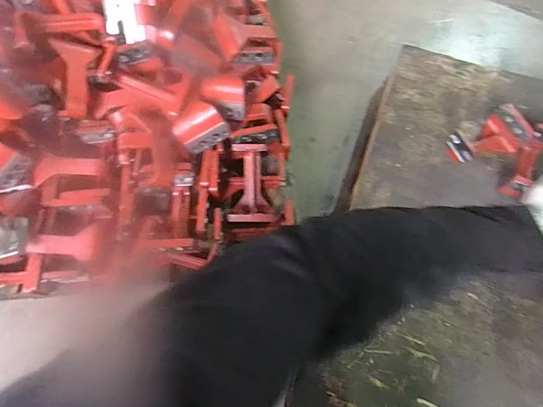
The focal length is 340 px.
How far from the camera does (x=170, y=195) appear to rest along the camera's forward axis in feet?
2.46

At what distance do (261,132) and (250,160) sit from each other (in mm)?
69

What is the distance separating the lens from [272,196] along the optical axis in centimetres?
80.0

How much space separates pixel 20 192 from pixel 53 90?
0.23 metres

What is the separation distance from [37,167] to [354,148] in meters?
0.79

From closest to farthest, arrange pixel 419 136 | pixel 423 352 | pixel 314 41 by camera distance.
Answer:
pixel 423 352, pixel 419 136, pixel 314 41

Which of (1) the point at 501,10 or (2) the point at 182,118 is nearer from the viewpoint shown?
(2) the point at 182,118

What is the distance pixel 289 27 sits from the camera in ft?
3.68

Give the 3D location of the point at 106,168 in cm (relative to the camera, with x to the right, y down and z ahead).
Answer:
(-37.3, -8.0, 77.4)

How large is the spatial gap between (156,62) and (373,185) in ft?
1.89

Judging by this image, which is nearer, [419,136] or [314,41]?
[419,136]

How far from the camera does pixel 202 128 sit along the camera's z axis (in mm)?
741

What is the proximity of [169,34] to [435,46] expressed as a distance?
0.88 metres

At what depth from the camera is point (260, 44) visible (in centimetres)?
83.5

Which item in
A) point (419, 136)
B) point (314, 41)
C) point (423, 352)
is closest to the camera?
point (423, 352)

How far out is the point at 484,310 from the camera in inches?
27.23

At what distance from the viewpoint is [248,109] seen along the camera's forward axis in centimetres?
78.2

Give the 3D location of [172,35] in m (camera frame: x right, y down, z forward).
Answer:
(-0.220, -0.373, 0.759)

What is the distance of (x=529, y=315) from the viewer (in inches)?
27.33

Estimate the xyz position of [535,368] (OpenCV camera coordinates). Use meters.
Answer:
(0.505, 0.315, 0.648)

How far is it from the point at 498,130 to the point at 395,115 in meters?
0.24

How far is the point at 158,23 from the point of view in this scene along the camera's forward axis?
2.342 ft

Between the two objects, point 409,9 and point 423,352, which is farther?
point 409,9
